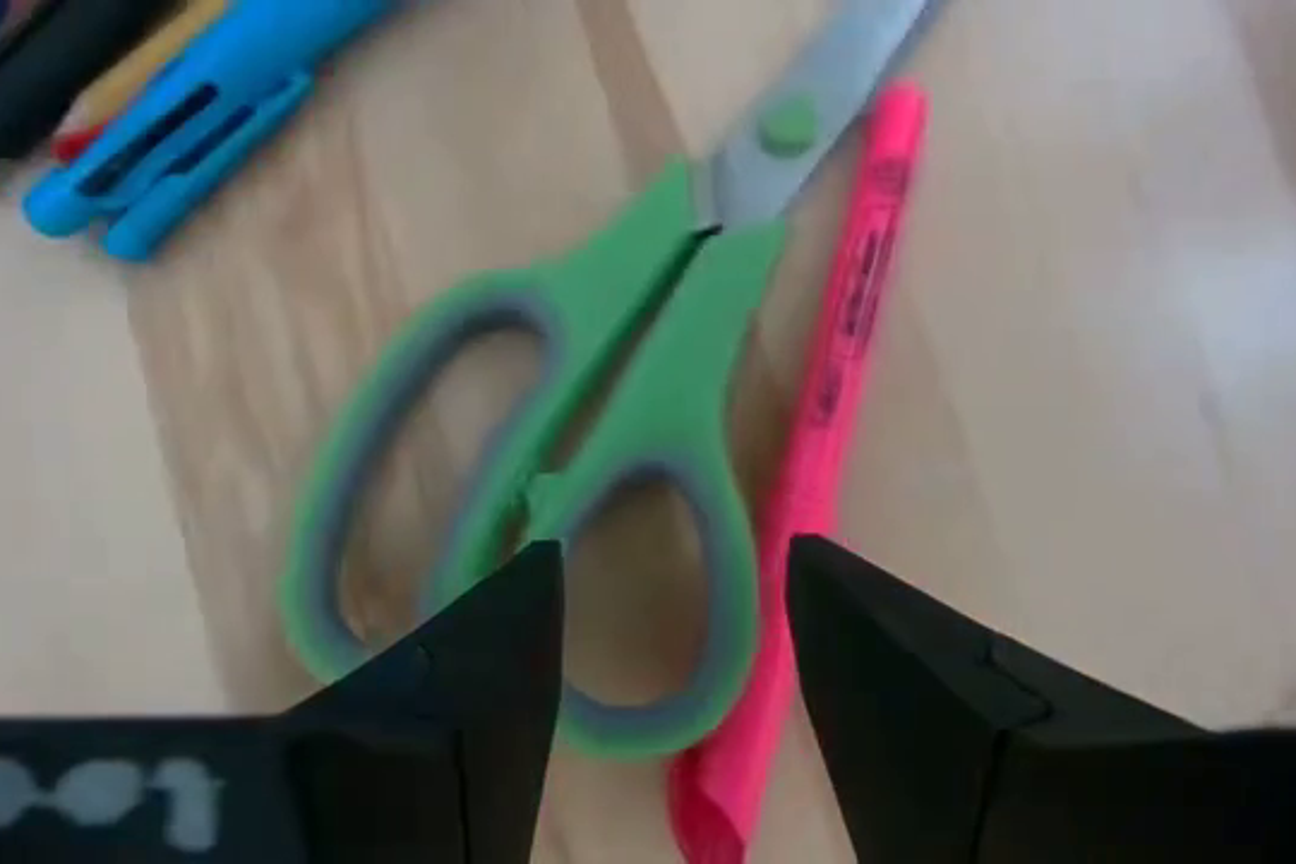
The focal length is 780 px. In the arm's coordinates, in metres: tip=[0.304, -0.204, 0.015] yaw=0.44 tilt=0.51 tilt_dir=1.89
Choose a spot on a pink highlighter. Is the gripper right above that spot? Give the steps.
Pink highlighter: pixel (836, 361)
Spot straight below the gripper: (664, 574)
Gap right in the picture ≈ 0.028 m
Gap up in the picture ≈ 0.034 m
Picture right, in the arm's axes = (cos(yaw), sin(yaw)) = (cos(0.44), sin(0.44)) = (0.905, 0.426)
Picture up, in the arm's axes = (-sin(yaw), cos(yaw)) = (-0.426, 0.905)
Move = gap right × picture right + gap up × picture up = 0.028 × (0.905, 0.426) + 0.034 × (-0.426, 0.905) = (0.011, 0.043) m
Goal = tip + move = (0.304, -0.204) + (0.011, 0.043) = (0.315, -0.161) m
Length of the move = √(0.011² + 0.043²) = 0.044 m
Lined up (within 0.02 m)? 0.044 ≥ 0.02, so no
